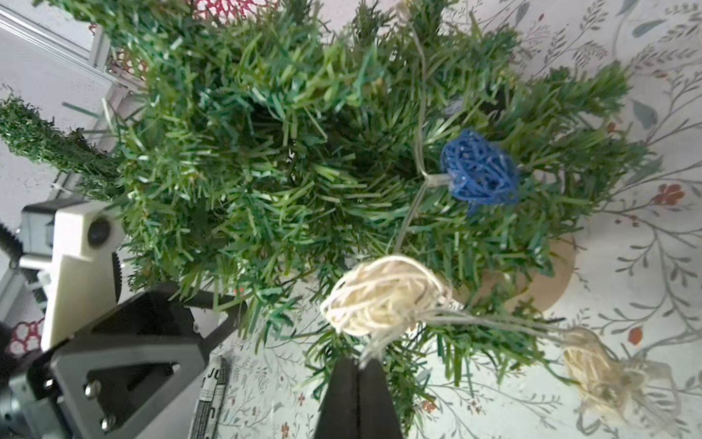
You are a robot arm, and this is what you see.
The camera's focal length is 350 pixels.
What distance is point (181, 434) from the camera at (millimeters)? Leave out the unit.
785

Which one is more in the foreground, point (179, 98) or point (77, 91)?
point (179, 98)

How far from the camera would you say point (681, 281) is (millimeters)? Leave out the unit.
223

What is the Euclidean distance between point (681, 281) and point (179, 98) (millimeters)? Leave out the unit.
305

